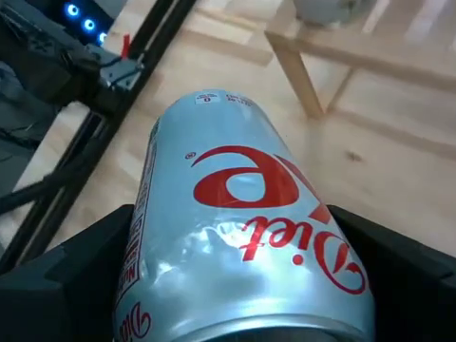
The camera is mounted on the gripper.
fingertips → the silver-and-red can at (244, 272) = 5 centimetres.
